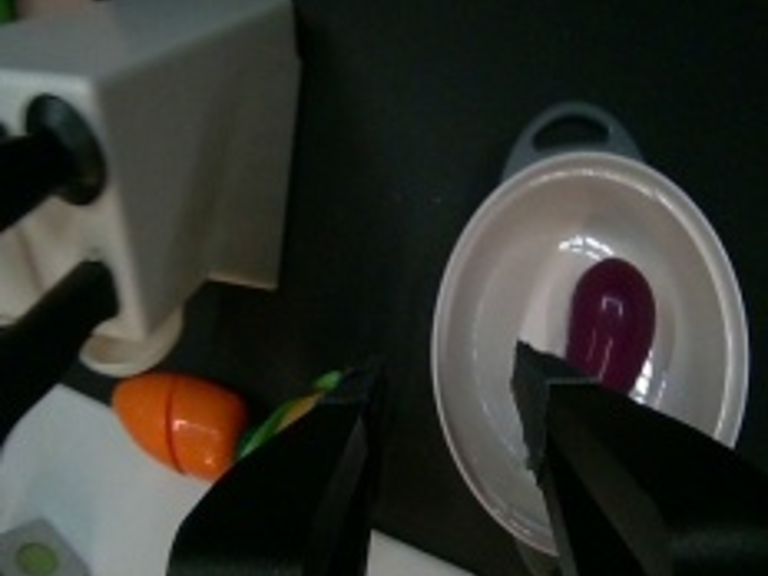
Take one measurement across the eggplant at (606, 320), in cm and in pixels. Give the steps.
Real span ≈ 3.2 cm
Edges: (575, 310), (653, 337)
Span in the image = sqrt((653 - 575)^2 + (337 - 310)^2) = 83 px
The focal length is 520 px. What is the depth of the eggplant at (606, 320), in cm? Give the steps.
Distance from the camera = focal length * real span / span in the image = 520 * 3.2 / 83 = 20.0 cm
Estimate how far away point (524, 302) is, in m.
0.239
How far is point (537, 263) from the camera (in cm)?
23.7
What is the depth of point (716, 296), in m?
0.194
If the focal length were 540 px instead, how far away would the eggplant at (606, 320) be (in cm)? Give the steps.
Distance from the camera = focal length * real span / span in the image = 540 * 3.2 / 83 = 20.8 cm
